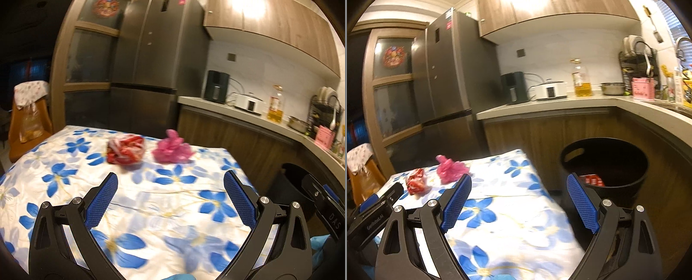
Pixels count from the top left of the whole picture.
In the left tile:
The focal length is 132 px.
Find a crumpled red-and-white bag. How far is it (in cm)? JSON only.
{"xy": [126, 149], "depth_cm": 28.2}
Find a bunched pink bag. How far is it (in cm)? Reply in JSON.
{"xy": [172, 147], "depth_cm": 34.9}
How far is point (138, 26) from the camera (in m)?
0.816
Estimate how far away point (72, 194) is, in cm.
18.3
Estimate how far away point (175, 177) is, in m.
0.315
